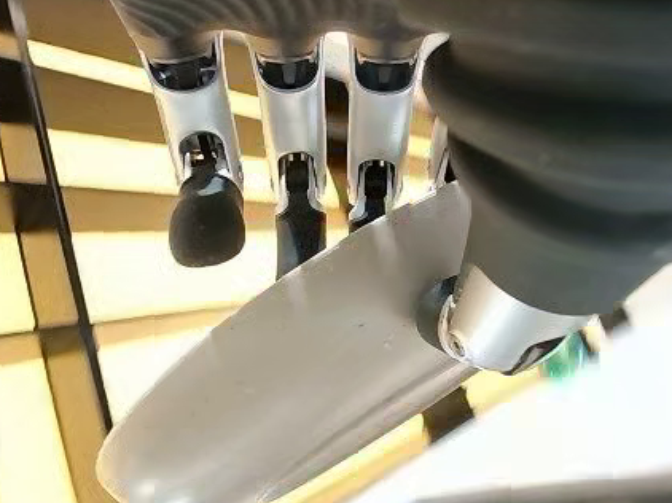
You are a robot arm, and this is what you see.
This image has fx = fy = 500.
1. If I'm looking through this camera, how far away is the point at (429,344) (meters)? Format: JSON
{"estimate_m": 0.13}
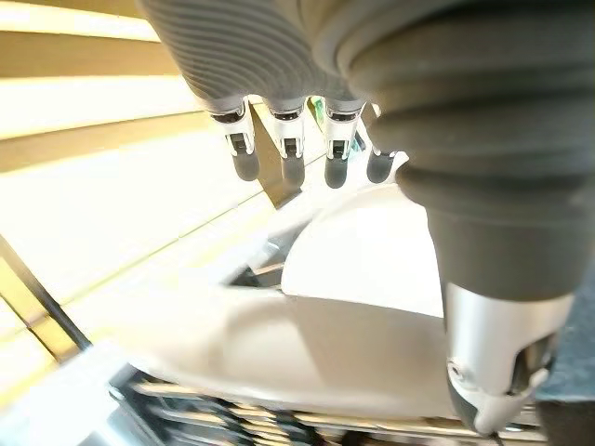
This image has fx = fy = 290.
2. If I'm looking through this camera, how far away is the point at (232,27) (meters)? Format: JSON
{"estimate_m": 0.07}
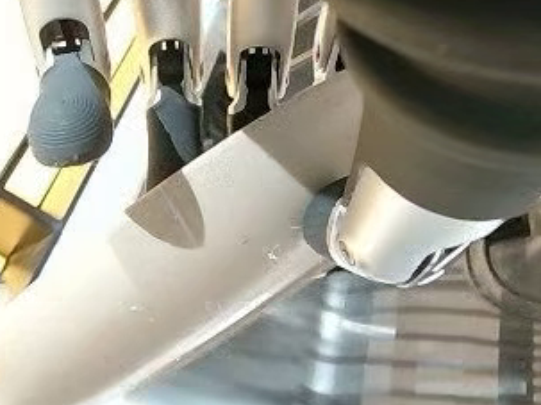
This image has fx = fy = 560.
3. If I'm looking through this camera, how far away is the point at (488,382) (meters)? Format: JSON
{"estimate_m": 0.43}
